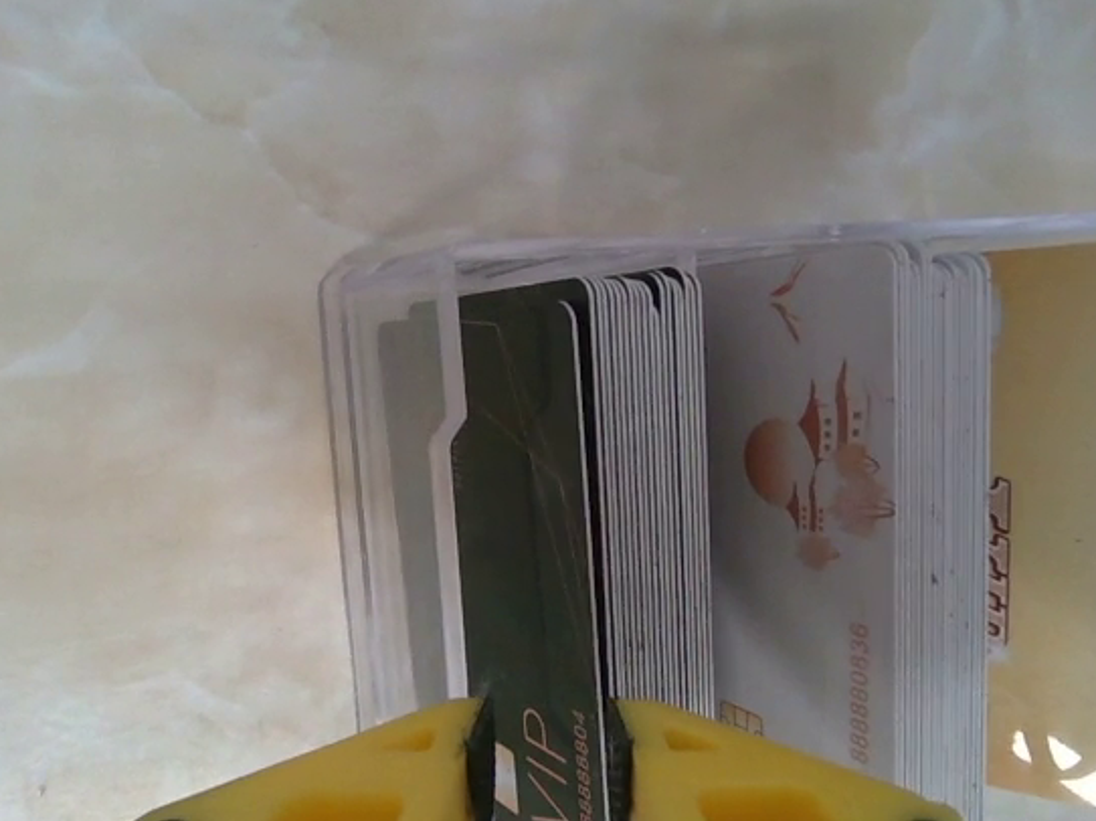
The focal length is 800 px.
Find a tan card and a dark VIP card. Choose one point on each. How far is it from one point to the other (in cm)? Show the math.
Tan card: pixel (1094, 373), depth: about 11.7 cm
Dark VIP card: pixel (518, 447), depth: about 9.9 cm
Difference in the image plane: about 8.6 cm
Depth difference = 11.7 - 9.9 = 1.8 cm
Straight-line distance = sqrt(difference in the image plane^2 + depth difference^2) = sqrt(8.6^2 + 1.8^2) = 8.8 cm
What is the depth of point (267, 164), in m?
0.143
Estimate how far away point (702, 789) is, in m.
0.070
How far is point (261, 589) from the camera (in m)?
0.150
